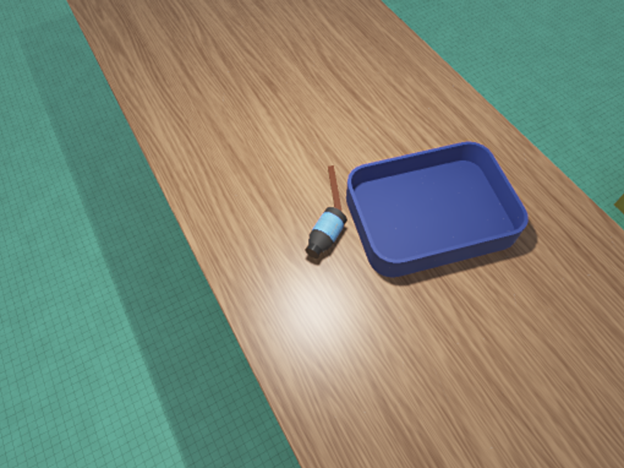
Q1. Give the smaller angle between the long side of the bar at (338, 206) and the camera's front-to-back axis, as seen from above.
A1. 6 degrees

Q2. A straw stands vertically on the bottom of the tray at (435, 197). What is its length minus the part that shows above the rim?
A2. 52 mm

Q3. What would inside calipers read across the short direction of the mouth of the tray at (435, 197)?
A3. 213 mm

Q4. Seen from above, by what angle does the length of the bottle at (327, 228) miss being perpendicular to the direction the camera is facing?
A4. 60 degrees

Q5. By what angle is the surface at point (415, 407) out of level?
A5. 0 degrees

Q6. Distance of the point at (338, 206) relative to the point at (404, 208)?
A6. 132 mm

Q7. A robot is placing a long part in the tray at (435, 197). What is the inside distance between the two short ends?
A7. 289 mm

